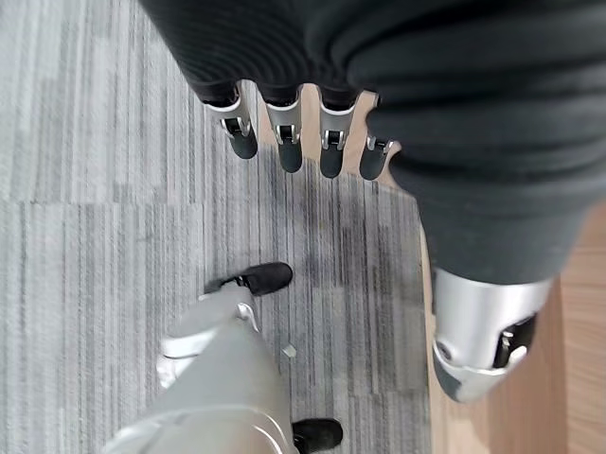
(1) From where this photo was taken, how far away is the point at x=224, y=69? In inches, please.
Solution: 3.4 in
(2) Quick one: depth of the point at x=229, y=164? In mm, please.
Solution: 625 mm
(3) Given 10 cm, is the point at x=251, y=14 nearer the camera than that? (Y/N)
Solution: Y
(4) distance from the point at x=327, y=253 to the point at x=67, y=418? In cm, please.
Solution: 56.0 cm
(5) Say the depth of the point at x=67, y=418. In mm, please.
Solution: 512 mm
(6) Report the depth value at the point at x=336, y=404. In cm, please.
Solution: 64.1 cm
